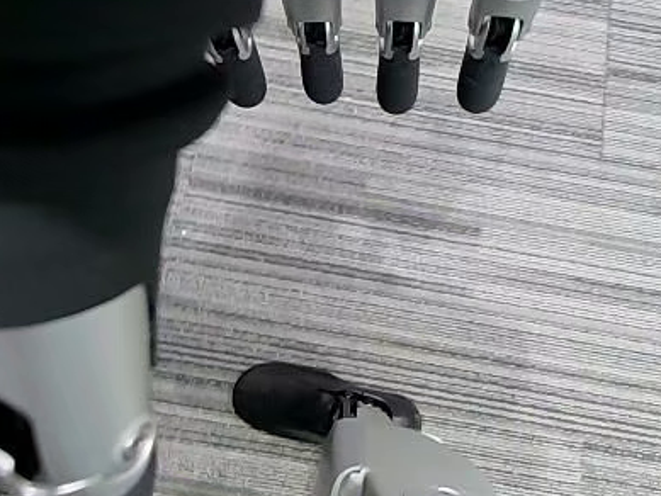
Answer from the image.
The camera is 55.9 cm above the floor.
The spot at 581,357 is 0.0 cm above the floor.
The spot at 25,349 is 49.0 cm above the floor.
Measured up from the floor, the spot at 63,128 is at 50.8 cm.
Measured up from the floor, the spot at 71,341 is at 48.8 cm.
